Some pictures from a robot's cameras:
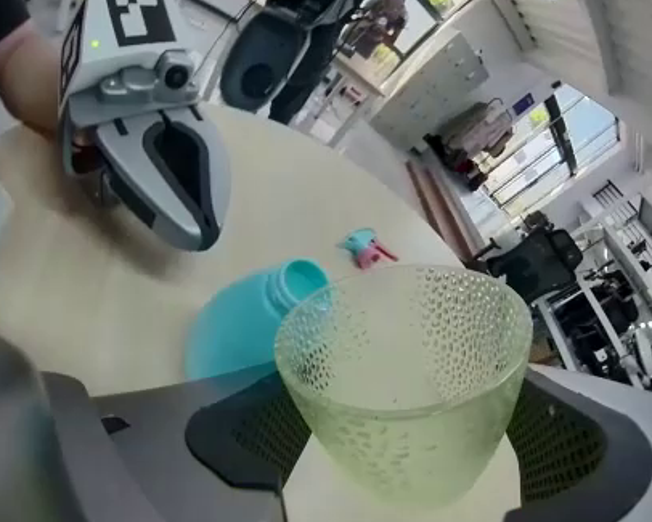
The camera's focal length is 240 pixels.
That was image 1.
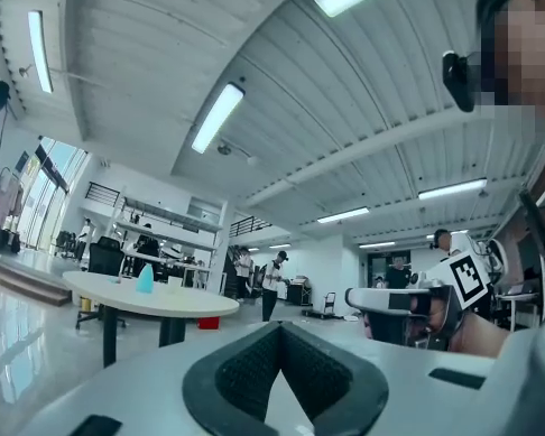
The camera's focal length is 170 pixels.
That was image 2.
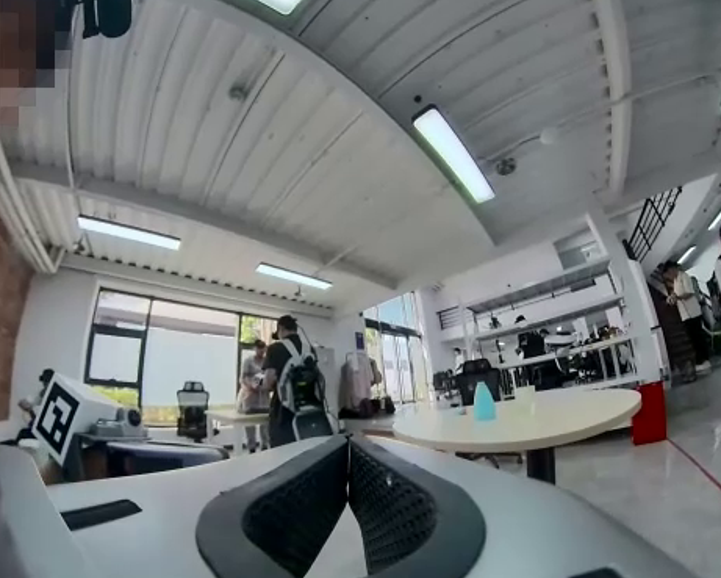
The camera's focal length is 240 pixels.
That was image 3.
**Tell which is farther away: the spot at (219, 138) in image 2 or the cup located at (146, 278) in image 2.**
spot at (219, 138) in image 2

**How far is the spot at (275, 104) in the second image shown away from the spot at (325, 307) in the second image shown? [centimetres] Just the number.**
507

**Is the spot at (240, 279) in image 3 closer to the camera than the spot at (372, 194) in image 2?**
no

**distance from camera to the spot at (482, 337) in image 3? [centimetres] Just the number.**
294

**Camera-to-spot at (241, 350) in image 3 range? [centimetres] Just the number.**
410

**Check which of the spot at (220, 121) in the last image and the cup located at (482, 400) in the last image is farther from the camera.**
spot at (220, 121) in the last image

